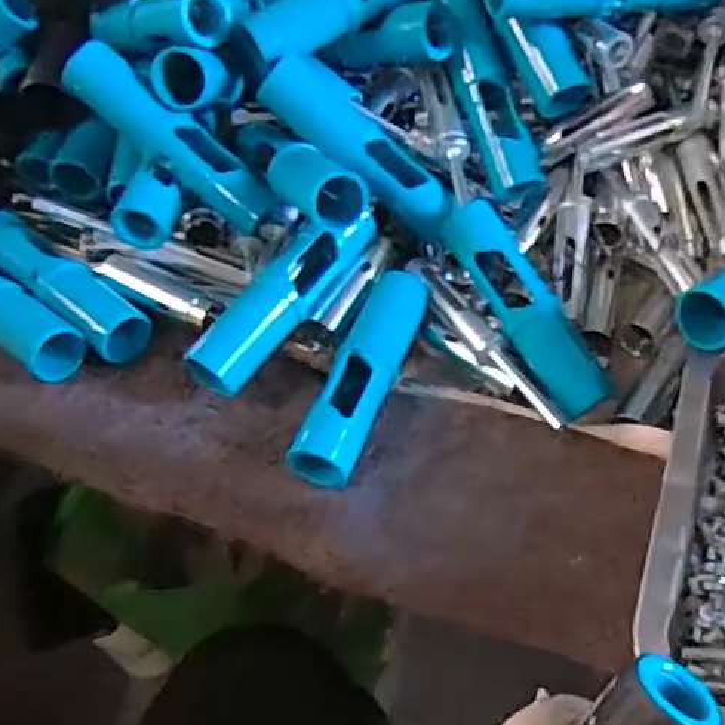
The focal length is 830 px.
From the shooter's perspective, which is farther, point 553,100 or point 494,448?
point 553,100

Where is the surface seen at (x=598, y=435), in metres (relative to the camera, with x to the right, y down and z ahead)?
(0.114, 0.035, 0.393)

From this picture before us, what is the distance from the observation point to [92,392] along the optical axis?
42.9cm

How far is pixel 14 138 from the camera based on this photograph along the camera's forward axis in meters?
0.50

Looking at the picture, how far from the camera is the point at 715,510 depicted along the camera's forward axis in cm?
35.4

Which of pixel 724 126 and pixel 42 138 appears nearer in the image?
pixel 724 126

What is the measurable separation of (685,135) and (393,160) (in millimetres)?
160

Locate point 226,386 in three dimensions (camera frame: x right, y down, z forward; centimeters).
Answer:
(-6.5, 1.2, 40.4)

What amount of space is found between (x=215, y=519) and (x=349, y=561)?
0.07 metres

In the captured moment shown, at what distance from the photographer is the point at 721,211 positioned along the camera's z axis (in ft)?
1.40

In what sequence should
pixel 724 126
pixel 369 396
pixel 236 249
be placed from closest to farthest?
pixel 369 396, pixel 724 126, pixel 236 249

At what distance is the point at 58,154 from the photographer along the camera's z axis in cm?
51.3

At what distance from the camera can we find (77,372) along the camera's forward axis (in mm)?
444

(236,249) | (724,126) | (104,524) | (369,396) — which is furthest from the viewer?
(104,524)

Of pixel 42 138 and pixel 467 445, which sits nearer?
pixel 467 445

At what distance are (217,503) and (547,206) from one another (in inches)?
9.50

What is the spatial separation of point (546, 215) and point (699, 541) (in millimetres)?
201

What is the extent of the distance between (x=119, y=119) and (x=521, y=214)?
0.22m

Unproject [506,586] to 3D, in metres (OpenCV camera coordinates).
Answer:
(0.065, 0.101, 0.369)

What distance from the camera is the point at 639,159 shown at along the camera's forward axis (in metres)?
0.46

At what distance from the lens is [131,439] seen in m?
0.42

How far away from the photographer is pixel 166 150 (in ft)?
1.46

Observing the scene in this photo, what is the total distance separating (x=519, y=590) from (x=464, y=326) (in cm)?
13.3
